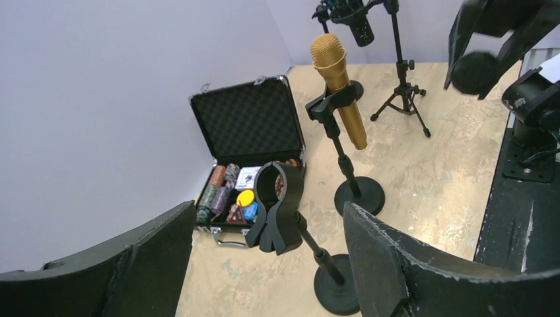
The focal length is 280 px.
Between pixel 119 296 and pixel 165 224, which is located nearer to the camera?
pixel 119 296

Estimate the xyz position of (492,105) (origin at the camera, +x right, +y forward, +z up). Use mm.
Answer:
(481, 649, 127)

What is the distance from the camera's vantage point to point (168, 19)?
0.737 m

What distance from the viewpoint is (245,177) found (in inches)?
30.90

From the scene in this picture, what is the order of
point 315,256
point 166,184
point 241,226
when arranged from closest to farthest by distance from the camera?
point 315,256
point 241,226
point 166,184

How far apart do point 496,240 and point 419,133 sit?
0.954ft

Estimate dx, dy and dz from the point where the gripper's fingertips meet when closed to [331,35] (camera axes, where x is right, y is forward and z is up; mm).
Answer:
(74, 244, 198)

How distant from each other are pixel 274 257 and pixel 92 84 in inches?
22.14

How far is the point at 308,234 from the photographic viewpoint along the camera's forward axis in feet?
1.274

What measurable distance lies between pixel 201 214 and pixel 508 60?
2.255ft

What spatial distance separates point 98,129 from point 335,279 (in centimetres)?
61.8

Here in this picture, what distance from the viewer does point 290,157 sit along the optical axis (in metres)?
0.747

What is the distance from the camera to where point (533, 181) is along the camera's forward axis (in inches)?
19.90

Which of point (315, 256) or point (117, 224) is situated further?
point (117, 224)

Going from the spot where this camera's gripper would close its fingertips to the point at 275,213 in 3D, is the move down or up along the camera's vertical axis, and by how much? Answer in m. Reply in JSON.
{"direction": "down", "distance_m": 0.030}

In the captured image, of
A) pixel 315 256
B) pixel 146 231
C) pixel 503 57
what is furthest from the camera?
pixel 315 256

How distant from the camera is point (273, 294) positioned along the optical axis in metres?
0.576

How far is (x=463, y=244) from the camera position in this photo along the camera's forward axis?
1.628 ft

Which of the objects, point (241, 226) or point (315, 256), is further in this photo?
point (241, 226)

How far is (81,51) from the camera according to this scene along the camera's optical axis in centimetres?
60.5

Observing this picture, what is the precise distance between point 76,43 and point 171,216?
2.230 feet

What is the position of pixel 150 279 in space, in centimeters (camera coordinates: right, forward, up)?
(-4.5, 9.5, -4.0)

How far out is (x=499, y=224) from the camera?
48.9 centimetres

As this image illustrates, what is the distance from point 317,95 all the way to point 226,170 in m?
0.386

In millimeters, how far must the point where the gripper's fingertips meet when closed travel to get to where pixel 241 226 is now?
548

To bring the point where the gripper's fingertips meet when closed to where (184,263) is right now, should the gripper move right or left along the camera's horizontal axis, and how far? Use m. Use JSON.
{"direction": "left", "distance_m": 0.038}

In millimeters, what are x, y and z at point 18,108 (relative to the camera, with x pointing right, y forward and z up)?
(-517, 547, 102)
